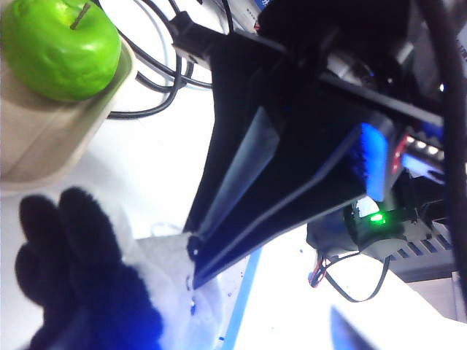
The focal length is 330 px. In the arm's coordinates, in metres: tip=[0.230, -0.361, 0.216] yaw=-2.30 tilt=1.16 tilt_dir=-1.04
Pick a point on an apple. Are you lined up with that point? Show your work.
Apple: pixel (62, 45)
Going straight down, the gripper lands at: (193, 312)
Offset right in the image ≈ -0.066 m
Offset up in the image ≈ 0.176 m
Image right, in the arm's axes = (cos(yaw), sin(yaw)) = (cos(-2.30), sin(-2.30)) = (-0.666, -0.746)
Image up, in the arm's axes = (-sin(yaw), cos(yaw)) = (0.746, -0.666)
Move = offset right × image right + offset up × image up = -0.066 × (-0.666, -0.746) + 0.176 × (0.746, -0.666) = (0.175, -0.068) m
Goal = tip + move = (0.230, -0.361) + (0.175, -0.068) = (0.405, -0.429) m
Distance to move = √(0.175² + (-0.068)²) = 0.188 m
Lined up (within 0.02 m)? 0.188 ≥ 0.02, so no
